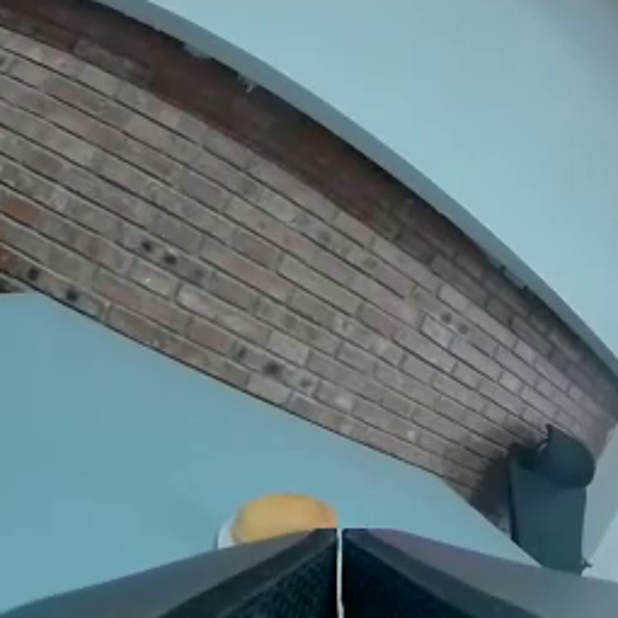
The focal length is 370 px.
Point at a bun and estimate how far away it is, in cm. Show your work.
Position in the image: (282, 517)
Edges: (233, 523), (331, 505)
Apparent size = sqrt((331 - 233)^2 + (523 - 505)^2) = 100 px
Actual size: about 9.0 cm
Depth = focal length * actual size / apparent size = 370 * 9.0 / 100 = 33.3 cm
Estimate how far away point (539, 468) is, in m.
1.09
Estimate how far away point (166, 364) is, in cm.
75.4
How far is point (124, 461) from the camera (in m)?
0.35
